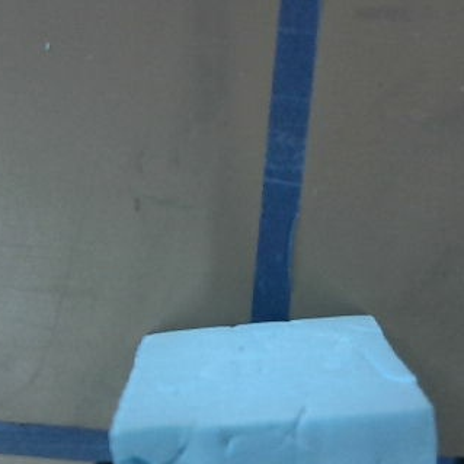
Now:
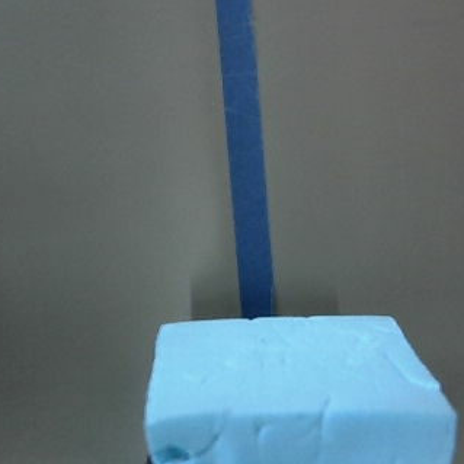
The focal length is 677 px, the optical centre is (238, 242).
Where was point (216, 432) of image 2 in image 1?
moved
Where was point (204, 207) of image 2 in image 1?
out of view
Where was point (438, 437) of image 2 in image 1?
moved
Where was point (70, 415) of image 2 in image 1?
out of view
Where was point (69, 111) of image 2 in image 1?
out of view
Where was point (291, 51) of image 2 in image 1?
out of view
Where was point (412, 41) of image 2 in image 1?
out of view
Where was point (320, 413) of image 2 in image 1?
moved
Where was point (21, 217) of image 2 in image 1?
out of view
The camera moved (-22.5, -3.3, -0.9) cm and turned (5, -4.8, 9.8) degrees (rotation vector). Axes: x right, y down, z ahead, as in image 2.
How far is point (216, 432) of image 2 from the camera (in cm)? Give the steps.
In image 1: it moved, so can't triangulate
Depth by eye: about 12.6 cm
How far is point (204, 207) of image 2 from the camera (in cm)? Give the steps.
In image 1: out of view, so can't triangulate
Depth by eye: about 19.3 cm
